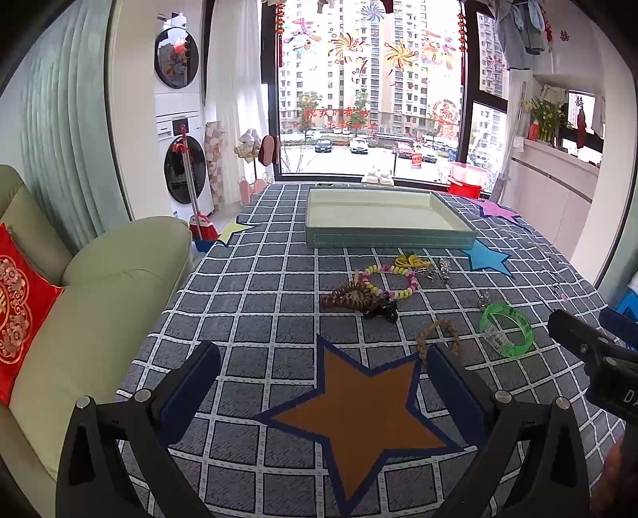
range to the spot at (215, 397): 0.17 meters
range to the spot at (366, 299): 0.26 meters
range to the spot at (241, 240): 0.40 meters
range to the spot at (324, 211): 0.48 meters
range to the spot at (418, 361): 0.21 meters
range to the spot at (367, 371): 0.20 meters
